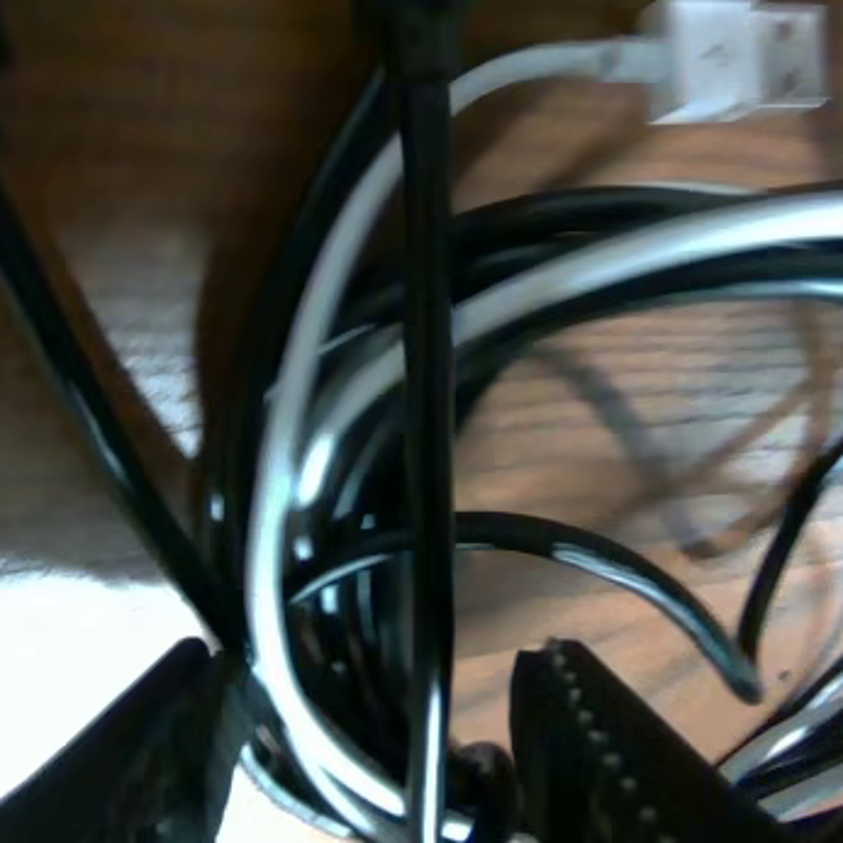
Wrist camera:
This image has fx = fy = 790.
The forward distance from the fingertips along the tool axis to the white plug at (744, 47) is 38 mm.
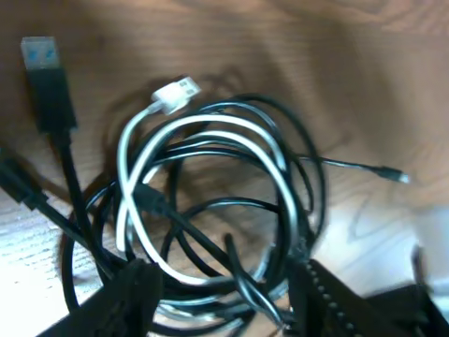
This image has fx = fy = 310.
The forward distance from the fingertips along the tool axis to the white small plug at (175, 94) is 101 mm.
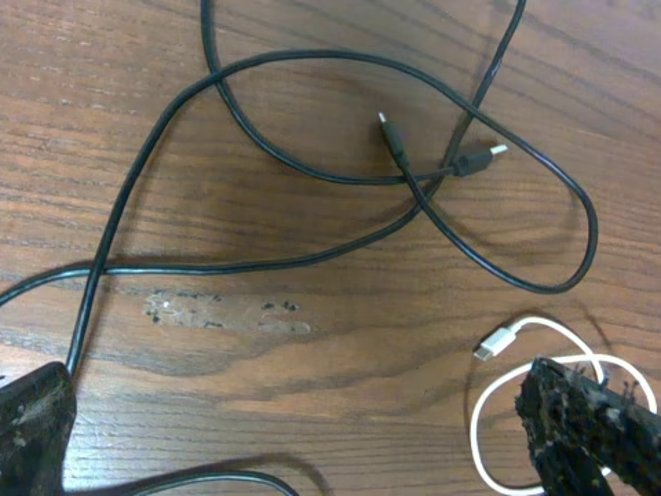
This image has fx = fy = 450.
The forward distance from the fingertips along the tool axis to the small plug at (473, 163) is 183 mm.
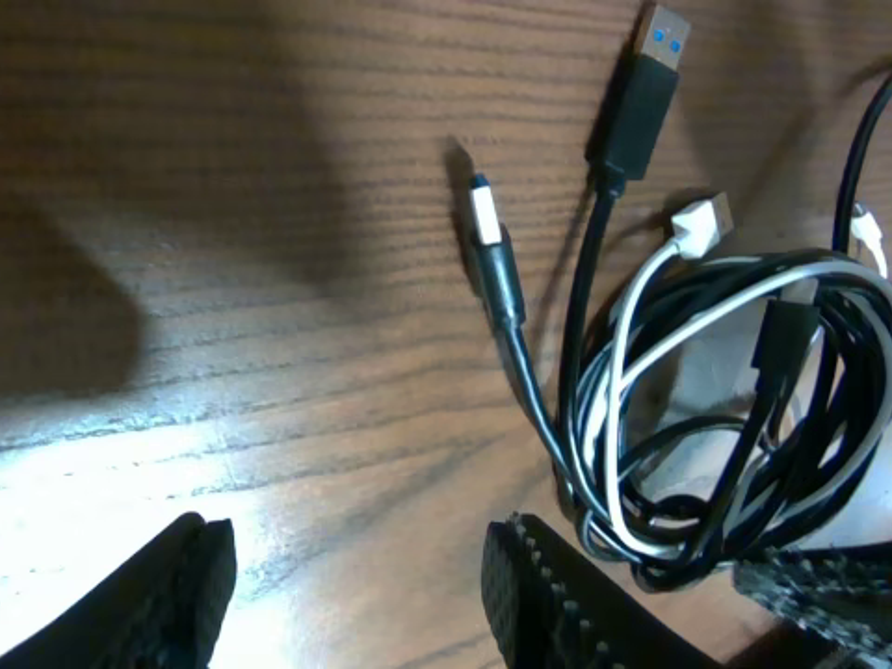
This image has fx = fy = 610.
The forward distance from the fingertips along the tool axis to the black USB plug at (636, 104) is 89 mm.
